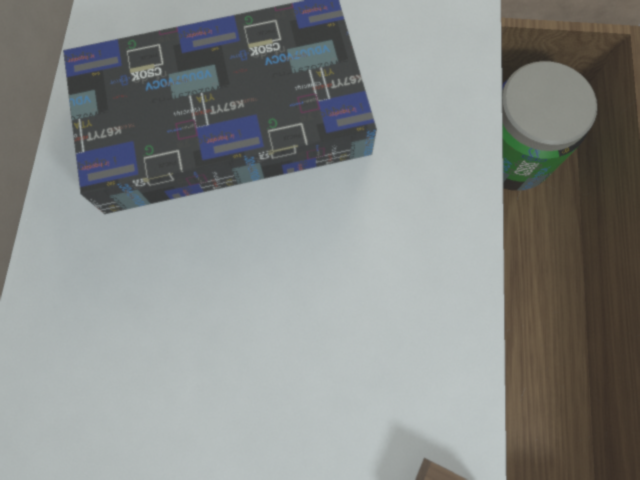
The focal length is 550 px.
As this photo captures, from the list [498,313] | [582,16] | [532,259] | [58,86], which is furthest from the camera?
[582,16]

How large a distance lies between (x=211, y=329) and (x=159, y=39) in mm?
181

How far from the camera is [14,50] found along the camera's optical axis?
94.8 centimetres

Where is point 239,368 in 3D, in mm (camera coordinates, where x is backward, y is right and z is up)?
(-320, -47, -75)

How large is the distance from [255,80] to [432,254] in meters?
0.150

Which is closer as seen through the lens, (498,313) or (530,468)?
(498,313)

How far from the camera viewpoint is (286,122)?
0.322 meters

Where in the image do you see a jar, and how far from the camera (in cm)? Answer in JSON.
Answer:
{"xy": [542, 121], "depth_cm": 41.0}

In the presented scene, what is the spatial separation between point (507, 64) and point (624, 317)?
22.8 centimetres

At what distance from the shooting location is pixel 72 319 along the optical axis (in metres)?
0.329

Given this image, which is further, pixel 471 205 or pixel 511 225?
pixel 511 225

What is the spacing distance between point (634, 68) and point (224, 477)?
40.6cm

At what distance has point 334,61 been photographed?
0.333 meters

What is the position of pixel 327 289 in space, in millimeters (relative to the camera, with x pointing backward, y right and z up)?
(-332, 5, -30)

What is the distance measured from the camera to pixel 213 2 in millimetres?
391

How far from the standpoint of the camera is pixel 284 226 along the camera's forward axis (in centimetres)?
34.4

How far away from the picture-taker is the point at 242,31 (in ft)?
1.116

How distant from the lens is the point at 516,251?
0.480m
